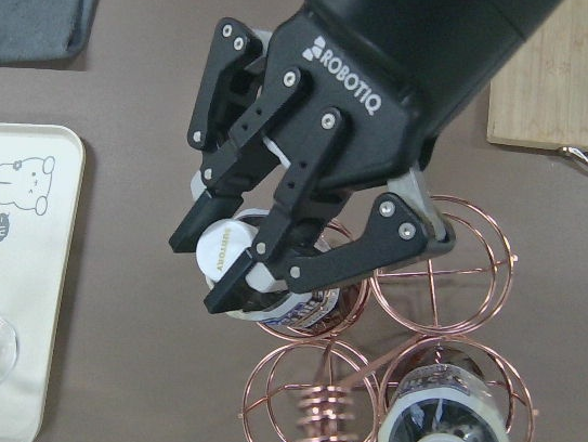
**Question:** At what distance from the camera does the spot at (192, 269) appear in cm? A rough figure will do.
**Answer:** 46 cm.

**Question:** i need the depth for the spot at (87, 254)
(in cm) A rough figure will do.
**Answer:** 47 cm.

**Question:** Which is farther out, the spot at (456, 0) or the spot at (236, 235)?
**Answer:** The spot at (236, 235).

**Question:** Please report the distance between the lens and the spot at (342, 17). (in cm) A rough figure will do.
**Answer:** 17 cm.

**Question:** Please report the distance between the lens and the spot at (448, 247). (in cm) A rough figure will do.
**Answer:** 18 cm.

